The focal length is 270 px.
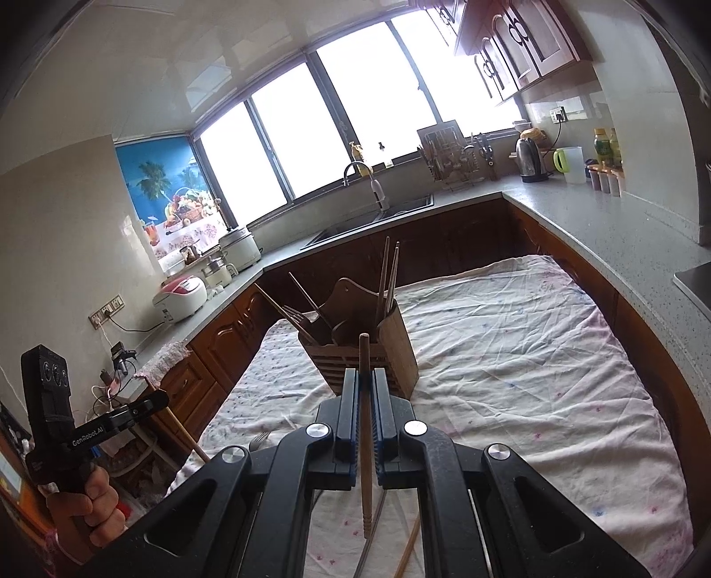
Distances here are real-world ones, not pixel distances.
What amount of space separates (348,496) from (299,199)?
7.257ft

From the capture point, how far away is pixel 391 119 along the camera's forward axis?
1.66 m

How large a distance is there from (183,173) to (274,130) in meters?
0.90

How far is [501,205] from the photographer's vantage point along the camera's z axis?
1.12 m

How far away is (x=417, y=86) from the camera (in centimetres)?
147.7

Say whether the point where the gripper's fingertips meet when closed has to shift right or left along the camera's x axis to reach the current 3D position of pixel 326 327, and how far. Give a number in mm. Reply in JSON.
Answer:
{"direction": "left", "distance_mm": 59}

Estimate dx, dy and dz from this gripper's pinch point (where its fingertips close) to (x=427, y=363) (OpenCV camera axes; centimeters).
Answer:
(11.1, 6.1, 31.9)

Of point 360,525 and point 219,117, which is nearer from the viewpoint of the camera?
point 360,525

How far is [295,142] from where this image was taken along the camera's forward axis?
190.5 cm

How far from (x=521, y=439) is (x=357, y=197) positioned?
1.85 metres

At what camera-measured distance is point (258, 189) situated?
217.0 centimetres

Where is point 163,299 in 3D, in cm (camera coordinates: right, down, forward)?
(-112.4, -3.0, 126.0)

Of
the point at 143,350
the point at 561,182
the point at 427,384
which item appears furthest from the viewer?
the point at 143,350

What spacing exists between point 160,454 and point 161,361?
45.9cm

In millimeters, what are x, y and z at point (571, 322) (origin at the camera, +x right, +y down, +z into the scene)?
(350, 29, 358)

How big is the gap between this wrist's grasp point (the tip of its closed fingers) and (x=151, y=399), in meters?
0.21

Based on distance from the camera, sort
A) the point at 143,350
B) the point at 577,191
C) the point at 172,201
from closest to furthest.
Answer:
the point at 577,191, the point at 143,350, the point at 172,201

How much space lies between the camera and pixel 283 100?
5.639ft

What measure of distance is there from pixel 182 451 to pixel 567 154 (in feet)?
6.88

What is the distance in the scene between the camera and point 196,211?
1977 mm

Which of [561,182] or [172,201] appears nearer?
[561,182]

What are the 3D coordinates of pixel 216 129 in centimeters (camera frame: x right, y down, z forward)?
(-136.0, -164.5, 190.9)

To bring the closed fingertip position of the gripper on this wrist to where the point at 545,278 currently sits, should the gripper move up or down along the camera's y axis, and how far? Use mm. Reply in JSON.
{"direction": "up", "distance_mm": 94}

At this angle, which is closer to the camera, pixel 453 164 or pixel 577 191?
pixel 577 191

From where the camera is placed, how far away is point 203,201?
2.06m

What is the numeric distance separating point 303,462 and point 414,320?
1.734 feet

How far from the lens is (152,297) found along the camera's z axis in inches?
53.99
